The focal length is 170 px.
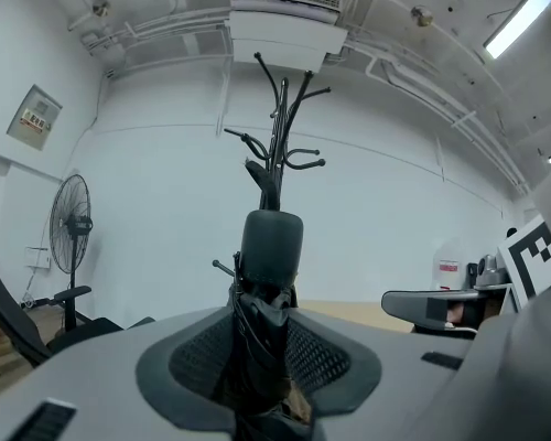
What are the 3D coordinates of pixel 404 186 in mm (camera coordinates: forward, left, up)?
(1788, -1583, 414)

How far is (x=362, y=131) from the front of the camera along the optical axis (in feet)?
5.956

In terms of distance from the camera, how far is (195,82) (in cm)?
158.8

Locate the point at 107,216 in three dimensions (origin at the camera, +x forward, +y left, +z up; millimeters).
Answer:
(1199, 1676, 55)

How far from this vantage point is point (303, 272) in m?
1.415

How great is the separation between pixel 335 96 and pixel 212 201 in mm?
2009

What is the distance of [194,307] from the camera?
3.990ft

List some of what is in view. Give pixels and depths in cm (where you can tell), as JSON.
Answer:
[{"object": "black coat stand", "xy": [281, 124], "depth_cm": 53.2}, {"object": "umbrella", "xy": [262, 180]}, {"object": "fan", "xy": [68, 224]}]

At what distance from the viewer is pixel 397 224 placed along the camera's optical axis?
167.1 centimetres

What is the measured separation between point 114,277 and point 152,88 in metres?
2.314

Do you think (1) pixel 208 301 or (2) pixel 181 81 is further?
(2) pixel 181 81

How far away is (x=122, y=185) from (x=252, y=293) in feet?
6.442

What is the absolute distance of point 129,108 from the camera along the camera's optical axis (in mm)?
1412

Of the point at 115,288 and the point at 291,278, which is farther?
the point at 115,288

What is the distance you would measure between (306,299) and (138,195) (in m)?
1.853

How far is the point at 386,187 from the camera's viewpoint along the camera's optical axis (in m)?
1.728

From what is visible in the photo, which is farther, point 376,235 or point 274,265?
point 376,235

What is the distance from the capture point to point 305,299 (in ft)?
4.511
